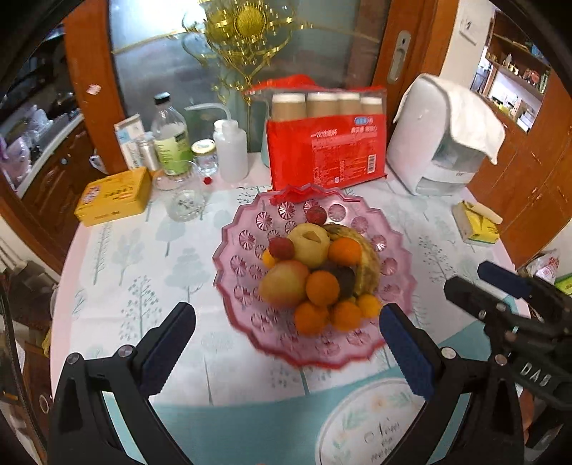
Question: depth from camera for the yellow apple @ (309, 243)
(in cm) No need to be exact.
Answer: Around 30 cm

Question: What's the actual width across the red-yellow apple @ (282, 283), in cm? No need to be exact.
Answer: Around 5 cm

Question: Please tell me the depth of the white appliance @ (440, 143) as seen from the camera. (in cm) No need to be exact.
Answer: Around 33 cm

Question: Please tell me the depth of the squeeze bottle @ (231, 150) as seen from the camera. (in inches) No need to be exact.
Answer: Around 15 in

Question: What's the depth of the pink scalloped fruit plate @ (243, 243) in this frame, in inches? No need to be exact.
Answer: Around 12 in

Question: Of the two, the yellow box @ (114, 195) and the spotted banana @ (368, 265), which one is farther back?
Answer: The yellow box

